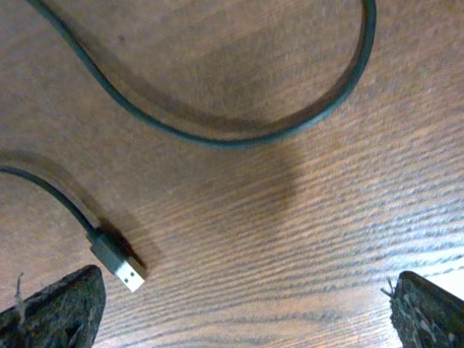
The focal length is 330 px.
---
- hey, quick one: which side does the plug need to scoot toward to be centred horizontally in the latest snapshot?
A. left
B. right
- B
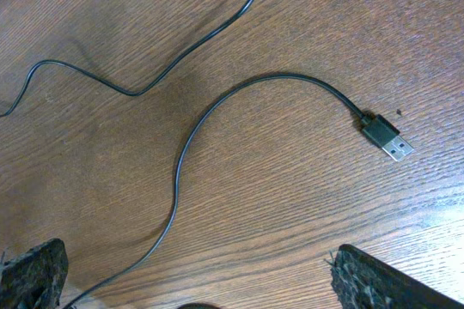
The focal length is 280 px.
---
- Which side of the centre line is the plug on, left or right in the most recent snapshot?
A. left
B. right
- B
